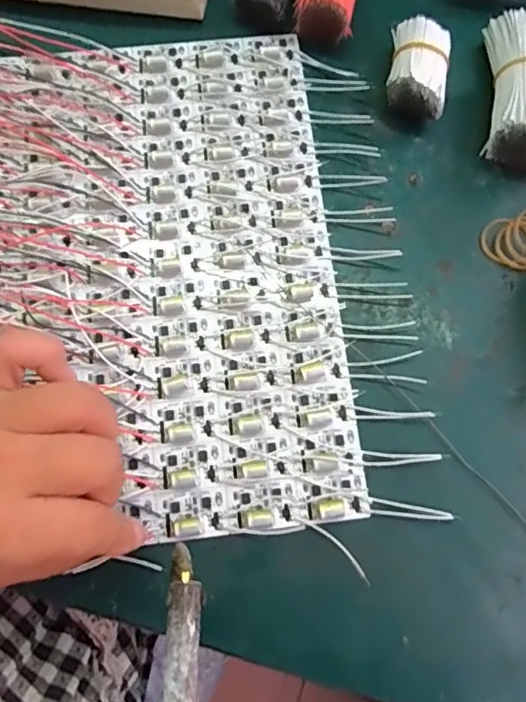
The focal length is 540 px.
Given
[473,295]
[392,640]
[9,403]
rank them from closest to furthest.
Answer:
[9,403]
[392,640]
[473,295]

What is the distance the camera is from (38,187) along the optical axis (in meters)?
0.300

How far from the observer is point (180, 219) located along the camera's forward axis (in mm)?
302

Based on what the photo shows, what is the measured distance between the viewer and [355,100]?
31.5 cm

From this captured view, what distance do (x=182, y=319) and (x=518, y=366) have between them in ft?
0.594

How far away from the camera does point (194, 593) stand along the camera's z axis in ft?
0.705

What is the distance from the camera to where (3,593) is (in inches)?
12.36

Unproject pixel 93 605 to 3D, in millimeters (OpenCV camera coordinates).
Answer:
(-80, 120, 263)

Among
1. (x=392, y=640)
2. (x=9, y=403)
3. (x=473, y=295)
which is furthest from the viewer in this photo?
(x=473, y=295)

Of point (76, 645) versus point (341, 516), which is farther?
point (76, 645)

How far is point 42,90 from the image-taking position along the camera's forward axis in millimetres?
312

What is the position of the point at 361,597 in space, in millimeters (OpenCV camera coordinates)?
(47, 116, 261)

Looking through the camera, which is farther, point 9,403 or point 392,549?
point 392,549

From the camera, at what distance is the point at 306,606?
0.263 meters

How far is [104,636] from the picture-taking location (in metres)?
0.317

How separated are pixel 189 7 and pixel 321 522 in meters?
0.308

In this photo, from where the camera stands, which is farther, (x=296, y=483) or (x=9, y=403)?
(x=296, y=483)

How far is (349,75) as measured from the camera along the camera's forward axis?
0.313 meters

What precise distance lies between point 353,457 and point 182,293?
126mm

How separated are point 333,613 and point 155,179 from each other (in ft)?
0.809

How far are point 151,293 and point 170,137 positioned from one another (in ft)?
0.317

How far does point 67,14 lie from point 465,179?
0.272 meters

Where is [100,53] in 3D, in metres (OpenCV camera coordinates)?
(-0.100, -0.182, 0.319)
